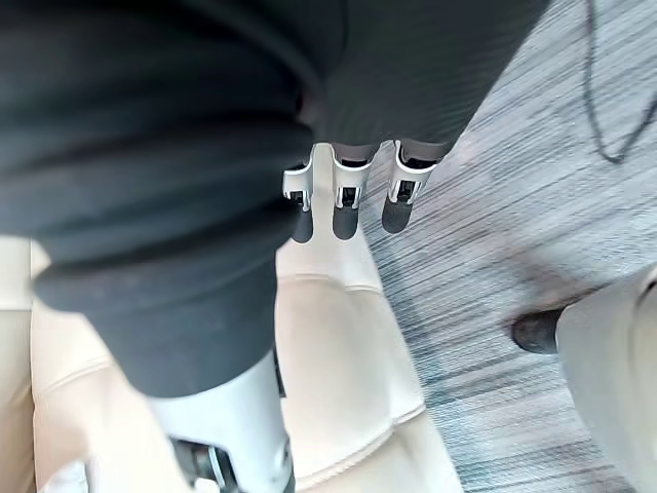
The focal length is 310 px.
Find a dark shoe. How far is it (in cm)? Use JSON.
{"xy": [534, 331], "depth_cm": 46.4}
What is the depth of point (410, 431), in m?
0.344
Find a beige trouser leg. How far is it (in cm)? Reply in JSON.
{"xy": [616, 381], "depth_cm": 23.3}
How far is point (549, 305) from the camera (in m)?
0.489
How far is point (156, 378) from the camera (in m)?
0.062
